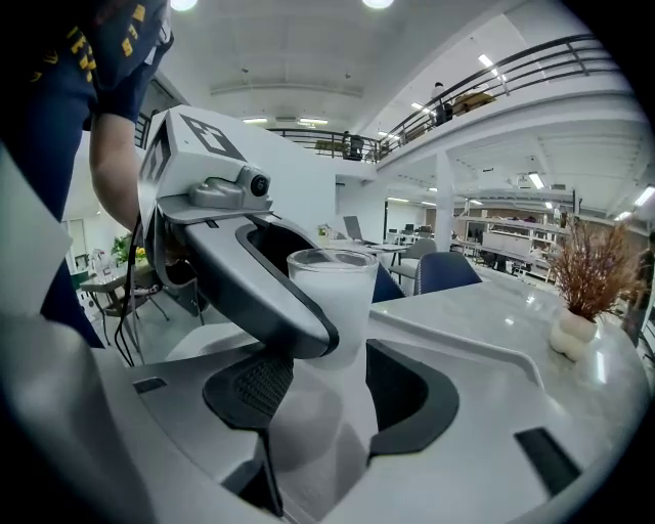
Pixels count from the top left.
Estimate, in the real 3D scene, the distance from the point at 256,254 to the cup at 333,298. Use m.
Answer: 0.06 meters.
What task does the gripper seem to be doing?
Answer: Handling a frosted cup
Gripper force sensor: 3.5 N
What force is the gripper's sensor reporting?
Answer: 3.5 N
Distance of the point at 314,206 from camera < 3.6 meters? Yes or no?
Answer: Yes.
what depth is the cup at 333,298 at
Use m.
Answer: 0.10 meters.
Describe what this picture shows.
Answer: A fisheye view shows black-tipped gripper jaws and another grey and white gripper device around a frosted cup at a pale table, with a person standing on the left and a bright open office with an upper balcony behind.
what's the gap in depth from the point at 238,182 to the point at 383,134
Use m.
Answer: 5.26 meters.
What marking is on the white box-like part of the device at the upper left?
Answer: It has black-and-white square markers printed on it.
